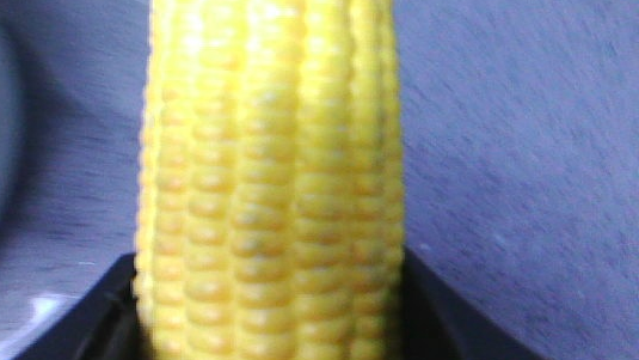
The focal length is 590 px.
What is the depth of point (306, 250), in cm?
8.4
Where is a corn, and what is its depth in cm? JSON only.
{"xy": [271, 213], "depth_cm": 8.2}
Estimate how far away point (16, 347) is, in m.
0.297
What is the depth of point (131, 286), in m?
0.091
